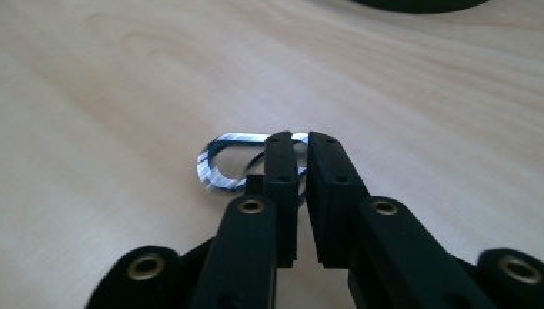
depth reading for pixel (484, 112) (meters):
0.140
depth to pixel (114, 10) (meters):
0.179
pixel (166, 162) to pixel (114, 10) straight line (meters):
0.108
